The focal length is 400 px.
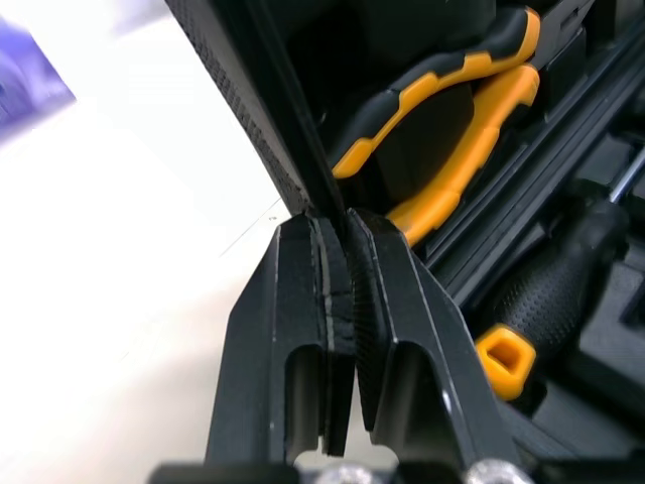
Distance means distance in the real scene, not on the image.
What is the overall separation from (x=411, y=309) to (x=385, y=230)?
19 millimetres

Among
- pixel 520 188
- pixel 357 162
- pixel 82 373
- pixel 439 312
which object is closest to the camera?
pixel 439 312

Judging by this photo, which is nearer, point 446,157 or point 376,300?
point 376,300

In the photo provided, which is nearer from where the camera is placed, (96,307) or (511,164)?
(511,164)

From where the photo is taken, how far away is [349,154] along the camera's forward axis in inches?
3.40

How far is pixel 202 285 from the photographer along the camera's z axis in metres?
0.219

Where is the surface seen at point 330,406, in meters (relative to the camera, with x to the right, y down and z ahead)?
(0.001, 0.027, 0.064)

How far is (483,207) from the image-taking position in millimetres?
127

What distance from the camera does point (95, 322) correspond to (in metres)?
0.219

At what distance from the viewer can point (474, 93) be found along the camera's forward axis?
0.113m

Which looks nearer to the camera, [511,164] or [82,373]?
[511,164]

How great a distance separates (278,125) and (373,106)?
0.025m

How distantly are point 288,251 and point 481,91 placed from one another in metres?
0.081

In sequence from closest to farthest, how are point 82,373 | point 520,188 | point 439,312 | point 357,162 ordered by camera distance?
point 439,312 → point 357,162 → point 520,188 → point 82,373

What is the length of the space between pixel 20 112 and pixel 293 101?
17.57 inches

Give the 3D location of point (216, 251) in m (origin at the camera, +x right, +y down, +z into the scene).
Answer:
(-0.063, 0.006, 0.237)

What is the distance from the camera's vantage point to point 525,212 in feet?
0.408

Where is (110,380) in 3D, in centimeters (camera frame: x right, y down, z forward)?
(-10.2, 6.7, 18.7)

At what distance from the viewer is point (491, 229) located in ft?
0.401

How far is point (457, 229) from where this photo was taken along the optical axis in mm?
122

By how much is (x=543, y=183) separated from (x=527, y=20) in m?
0.050

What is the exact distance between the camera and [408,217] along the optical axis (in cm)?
10.3

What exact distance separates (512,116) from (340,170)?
0.062 metres
